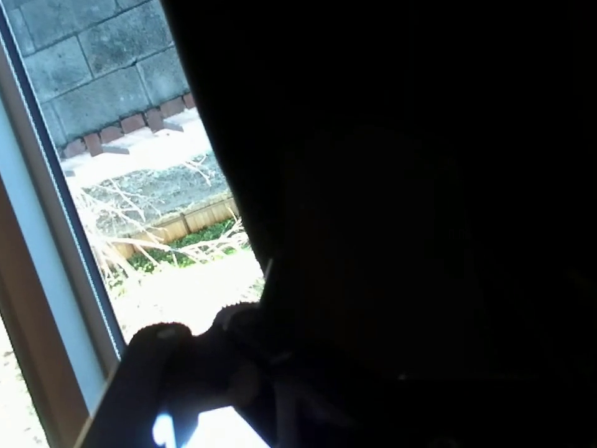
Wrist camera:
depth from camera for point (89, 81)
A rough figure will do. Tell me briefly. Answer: Maybe 2.04 m.
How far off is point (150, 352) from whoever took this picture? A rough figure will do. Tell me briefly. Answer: Roughly 0.10 m from the viewpoint.
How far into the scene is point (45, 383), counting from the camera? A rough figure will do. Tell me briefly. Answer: 0.38 m from the camera.
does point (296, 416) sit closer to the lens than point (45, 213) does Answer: Yes
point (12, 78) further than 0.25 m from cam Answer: Yes
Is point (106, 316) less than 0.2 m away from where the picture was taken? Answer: No
